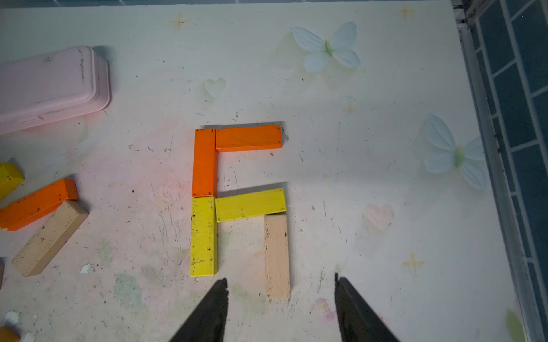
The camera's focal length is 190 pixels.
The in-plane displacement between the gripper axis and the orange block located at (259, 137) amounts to 1.0 inches to the left and 0.6 inches up.
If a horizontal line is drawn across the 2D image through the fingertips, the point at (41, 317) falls below it.
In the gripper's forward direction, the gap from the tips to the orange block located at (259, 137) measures 7.9 inches.
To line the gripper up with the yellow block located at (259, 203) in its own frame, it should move 0.9 inches to the left and 2.1 inches down.
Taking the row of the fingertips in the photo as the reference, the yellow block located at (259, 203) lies above it.
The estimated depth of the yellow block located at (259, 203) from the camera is 9.8 inches.
